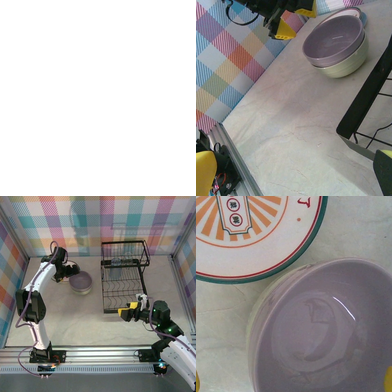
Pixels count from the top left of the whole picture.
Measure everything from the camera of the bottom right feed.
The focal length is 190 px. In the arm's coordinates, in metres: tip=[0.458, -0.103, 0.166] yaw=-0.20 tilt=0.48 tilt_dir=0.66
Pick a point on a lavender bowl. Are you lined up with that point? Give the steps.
Lavender bowl: at (330, 340)
Spot straight below the gripper: (253, 325)
Gap right in the image ≈ 0.084 m
Gap up in the image ≈ -0.017 m
Image right, in the arm's axes = (cos(yaw), sin(yaw)) = (cos(-0.20), sin(-0.20)) = (0.980, -0.199)
Image up, in the arm's axes = (-sin(yaw), cos(yaw)) = (0.199, 0.980)
Move = gap right × image right + gap up × image up = 0.084 × (0.980, -0.199) + (-0.017) × (0.199, 0.980) = (0.079, -0.033) m
Target = tip + move = (0.458, -0.103) + (0.079, -0.033) = (0.537, -0.136) m
Length of the move = √(0.079² + (-0.033)²) = 0.086 m
Lined up (within 0.02 m)? 0.086 ≥ 0.02, so no
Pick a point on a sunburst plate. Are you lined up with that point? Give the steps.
Sunburst plate: at (213, 240)
Spot straight below the gripper: (253, 325)
Gap right in the image ≈ -0.041 m
Gap up in the image ≈ 0.092 m
Image right, in the arm's axes = (cos(yaw), sin(yaw)) = (cos(-0.20), sin(-0.20)) = (0.980, -0.199)
Image up, in the arm's axes = (-sin(yaw), cos(yaw)) = (0.199, 0.980)
Move = gap right × image right + gap up × image up = -0.041 × (0.980, -0.199) + 0.092 × (0.199, 0.980) = (-0.022, 0.098) m
Target = tip + move = (0.458, -0.103) + (-0.022, 0.098) = (0.436, -0.005) m
Length of the move = √((-0.022)² + 0.098²) = 0.100 m
Lined up (within 0.02 m)? 0.100 ≥ 0.02, so no
